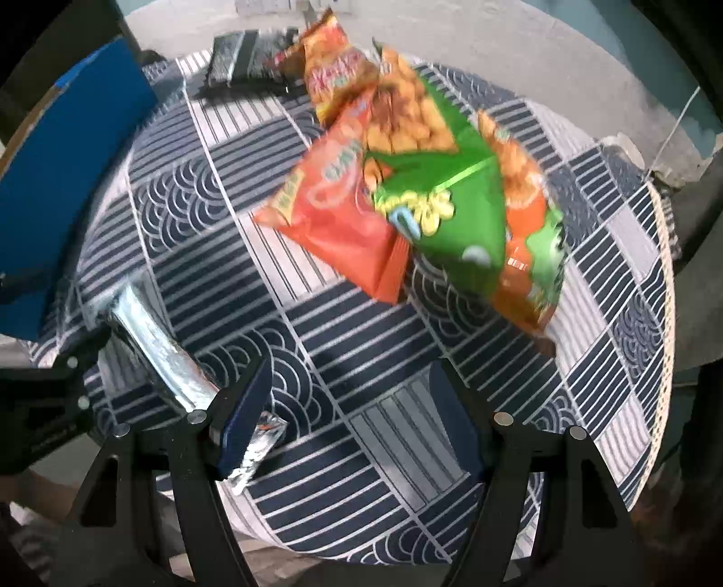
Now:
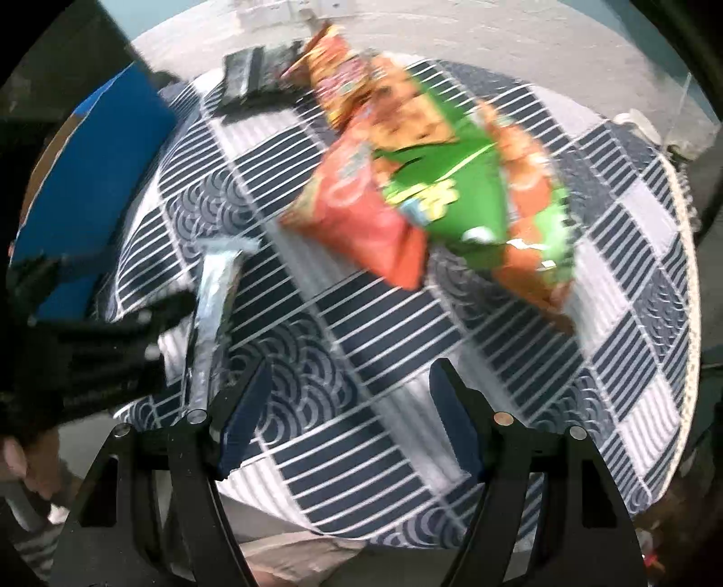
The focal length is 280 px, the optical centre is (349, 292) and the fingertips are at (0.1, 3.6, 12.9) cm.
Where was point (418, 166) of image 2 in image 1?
[412, 173]
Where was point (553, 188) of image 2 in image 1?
[550, 209]
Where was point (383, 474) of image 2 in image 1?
[358, 493]
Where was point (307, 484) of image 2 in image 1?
[277, 503]
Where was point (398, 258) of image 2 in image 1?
[381, 269]
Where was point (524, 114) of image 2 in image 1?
[519, 128]
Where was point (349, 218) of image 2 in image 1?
[330, 222]
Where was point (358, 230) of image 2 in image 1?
[339, 235]
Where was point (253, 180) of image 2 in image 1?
[230, 172]
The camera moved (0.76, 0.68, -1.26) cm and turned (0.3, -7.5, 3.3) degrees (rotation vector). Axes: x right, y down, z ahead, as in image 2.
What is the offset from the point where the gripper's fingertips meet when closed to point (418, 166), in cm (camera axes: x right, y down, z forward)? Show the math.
In image 1: (412, 173)
Lens distortion: small
Without the rotation = (412, 173) rotated by (-0.3, 7.5, -3.3) degrees = (444, 166)
Shift in x = 444 - 418 = 26 px
Pixels from centre = 444 - 349 = 95 px
Depth = (focal length * move right - pixels from centre * move ahead) / shift = (280 * 0.76 - 95 * (-1.26)) / 26 = (212.8 - (-119.7)) / 26 = 332.5 / 26 = 12.8 cm
Right of the camera ~ 3.5 cm
Down from the camera ~ -6.4 cm
From the fingertips = (right, down, depth) - fingertips = (3.5, -6.4, 12.8) - (0.1, 3.6, 12.9) = (3.4, -10.0, -0.1) cm
Is that point where the fingertips would close? no
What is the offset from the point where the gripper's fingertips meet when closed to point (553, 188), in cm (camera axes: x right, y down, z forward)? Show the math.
In image 1: (550, 209)
Lens distortion: too large to triangulate
Depth ~ 11.9 cm
Right of the camera ~ 11.6 cm
Down from the camera ~ -5.9 cm
From the fingertips = (right, down, depth) - fingertips = (11.6, -5.9, 11.9) - (0.1, 3.6, 12.9) = (11.5, -9.5, -1.0) cm
Is that point where the fingertips would close? no
